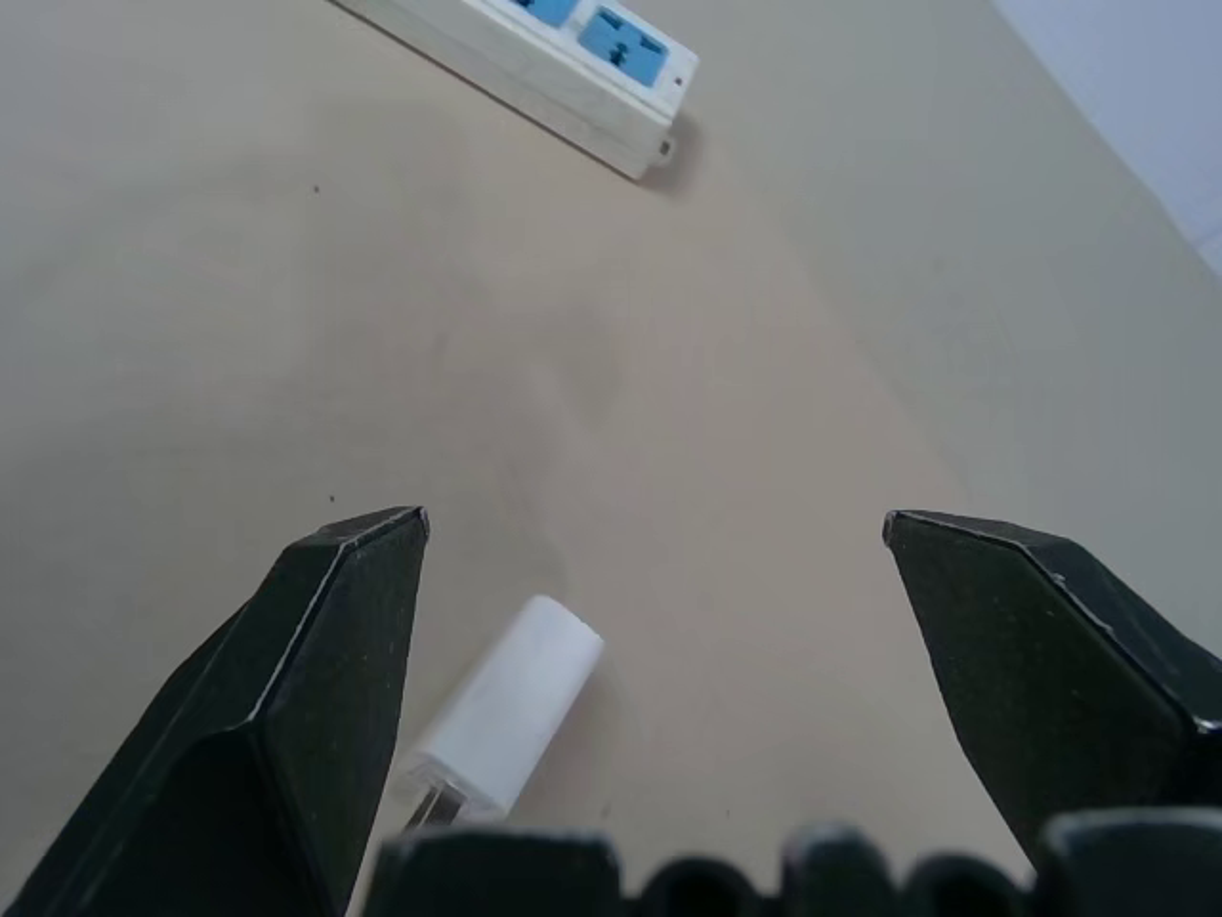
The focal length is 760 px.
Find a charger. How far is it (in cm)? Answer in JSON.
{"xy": [508, 702], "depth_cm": 18.0}
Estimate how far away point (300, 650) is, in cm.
6.4
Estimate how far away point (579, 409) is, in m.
0.257
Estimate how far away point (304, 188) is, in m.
0.249
